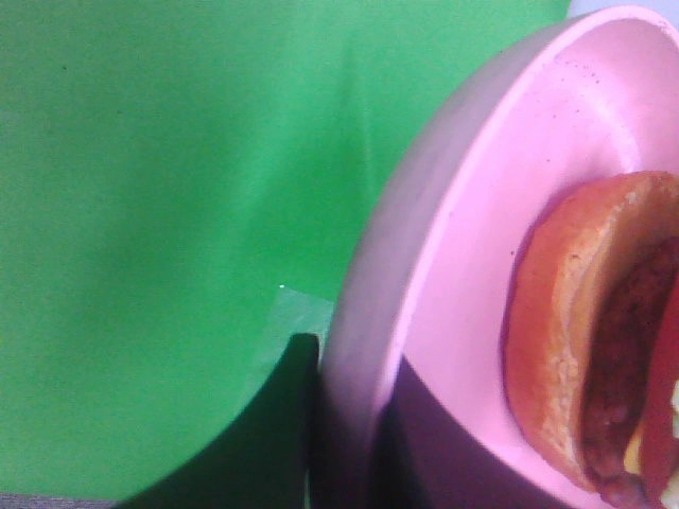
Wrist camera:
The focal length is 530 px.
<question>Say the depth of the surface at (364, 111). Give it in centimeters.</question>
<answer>30.0 cm.</answer>
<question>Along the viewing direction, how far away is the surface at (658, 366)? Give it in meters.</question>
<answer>0.133 m.</answer>
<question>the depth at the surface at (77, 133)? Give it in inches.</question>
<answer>8.2 in.</answer>
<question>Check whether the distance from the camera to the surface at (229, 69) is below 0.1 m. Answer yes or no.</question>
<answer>No.</answer>
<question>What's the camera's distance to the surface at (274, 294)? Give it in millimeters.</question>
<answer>268 mm.</answer>
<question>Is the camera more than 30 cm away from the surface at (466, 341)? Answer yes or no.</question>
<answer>No.</answer>
